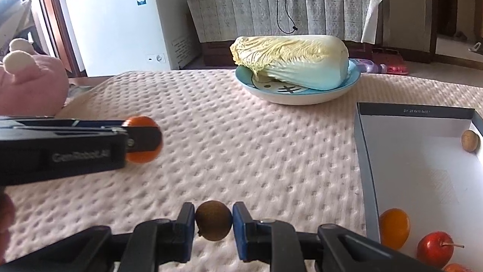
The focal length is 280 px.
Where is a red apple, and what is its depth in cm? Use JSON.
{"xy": [435, 249], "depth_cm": 14.4}
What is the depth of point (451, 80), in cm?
138.1
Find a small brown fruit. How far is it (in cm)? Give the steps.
Position in the image: (214, 220)
Endpoints: (209, 200), (218, 241)
Apparent size = √((218 − 209)² + (241 − 200)²) = 42 px
Actual size ≈ 1.9 cm
Distance = focal length × actual size / apparent size = 280 × 1.9 / 42 = 12.7 cm
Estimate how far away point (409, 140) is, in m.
0.28
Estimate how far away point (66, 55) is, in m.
2.13
